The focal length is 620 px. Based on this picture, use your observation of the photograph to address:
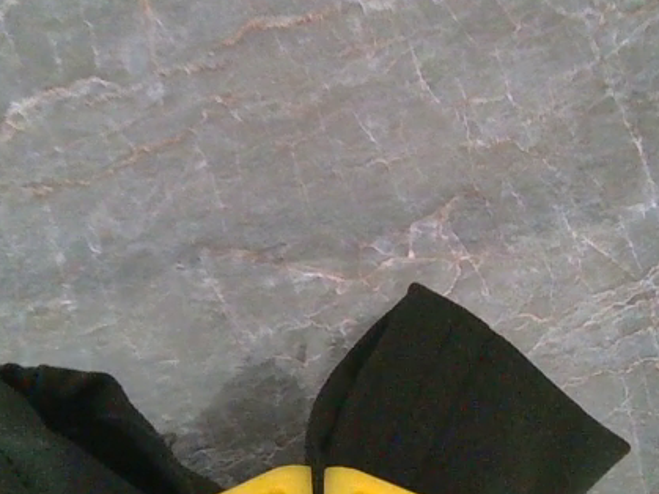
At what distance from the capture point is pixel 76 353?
7.51 inches

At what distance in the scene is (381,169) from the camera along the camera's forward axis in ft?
0.636

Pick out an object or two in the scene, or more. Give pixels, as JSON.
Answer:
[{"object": "black shirt", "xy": [474, 422]}]

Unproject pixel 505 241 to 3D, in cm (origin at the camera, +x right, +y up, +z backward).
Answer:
(5.3, 0.2, -18.7)

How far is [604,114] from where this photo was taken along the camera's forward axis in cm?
19.2

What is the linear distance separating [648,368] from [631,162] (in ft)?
0.204

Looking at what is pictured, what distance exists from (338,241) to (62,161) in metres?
0.096

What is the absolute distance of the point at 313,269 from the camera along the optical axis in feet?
0.623

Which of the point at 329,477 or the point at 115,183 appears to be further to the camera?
the point at 115,183

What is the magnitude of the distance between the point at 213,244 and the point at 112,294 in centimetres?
3.6

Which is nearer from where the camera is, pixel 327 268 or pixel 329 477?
pixel 329 477

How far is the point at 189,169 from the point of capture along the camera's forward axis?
199 millimetres

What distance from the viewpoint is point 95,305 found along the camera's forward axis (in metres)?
0.193

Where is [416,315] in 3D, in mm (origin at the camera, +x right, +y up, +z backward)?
(25, -20, -175)

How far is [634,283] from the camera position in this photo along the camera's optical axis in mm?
182

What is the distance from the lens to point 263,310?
18.9cm

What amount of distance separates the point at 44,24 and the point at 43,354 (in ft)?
0.370
